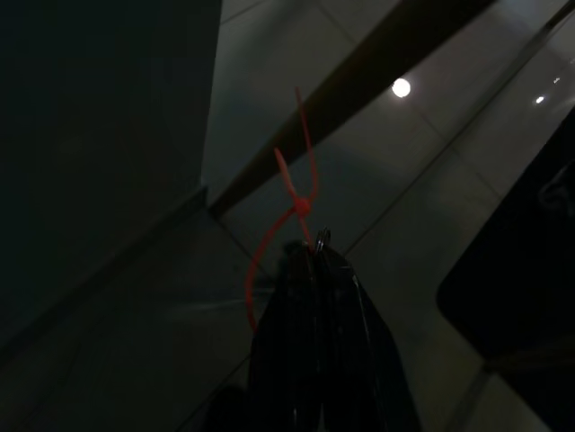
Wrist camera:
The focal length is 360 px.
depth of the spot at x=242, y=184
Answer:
Around 573mm
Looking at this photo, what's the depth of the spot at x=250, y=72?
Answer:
Around 827mm
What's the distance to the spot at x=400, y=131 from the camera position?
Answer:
Around 893mm
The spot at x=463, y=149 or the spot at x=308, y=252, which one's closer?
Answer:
The spot at x=308, y=252
